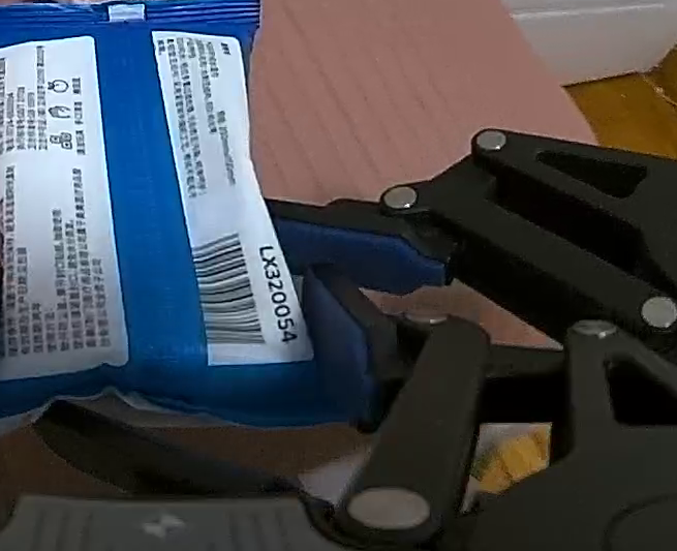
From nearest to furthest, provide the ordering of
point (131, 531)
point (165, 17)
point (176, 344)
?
point (131, 531)
point (176, 344)
point (165, 17)

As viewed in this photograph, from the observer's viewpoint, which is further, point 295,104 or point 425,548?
point 295,104

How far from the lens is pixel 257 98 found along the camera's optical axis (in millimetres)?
265

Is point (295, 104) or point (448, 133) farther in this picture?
point (448, 133)

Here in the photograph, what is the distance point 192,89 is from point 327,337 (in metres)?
0.07

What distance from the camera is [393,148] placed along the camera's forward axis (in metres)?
0.28

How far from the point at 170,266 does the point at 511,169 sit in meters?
0.08

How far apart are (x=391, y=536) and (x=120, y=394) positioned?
80mm

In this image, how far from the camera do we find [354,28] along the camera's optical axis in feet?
1.00

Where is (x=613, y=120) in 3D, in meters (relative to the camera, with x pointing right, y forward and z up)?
(0.548, 1.430, 0.273)

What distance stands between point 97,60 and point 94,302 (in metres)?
0.06

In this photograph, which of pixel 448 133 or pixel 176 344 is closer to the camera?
pixel 176 344

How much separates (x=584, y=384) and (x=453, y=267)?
7.3 cm

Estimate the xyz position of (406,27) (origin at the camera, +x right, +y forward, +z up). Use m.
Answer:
(0.032, 0.320, 0.104)

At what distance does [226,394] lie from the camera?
136mm

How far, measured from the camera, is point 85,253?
5.42 inches

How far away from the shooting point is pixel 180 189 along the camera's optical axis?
149mm

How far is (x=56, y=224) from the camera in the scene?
0.14 metres

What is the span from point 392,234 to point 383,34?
0.569 feet

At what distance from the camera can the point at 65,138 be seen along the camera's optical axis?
5.89 inches

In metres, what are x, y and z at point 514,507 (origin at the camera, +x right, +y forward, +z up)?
(0.017, 0.069, -0.022)

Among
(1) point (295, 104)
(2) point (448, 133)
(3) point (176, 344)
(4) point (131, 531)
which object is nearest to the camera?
(4) point (131, 531)

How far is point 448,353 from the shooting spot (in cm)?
10.1
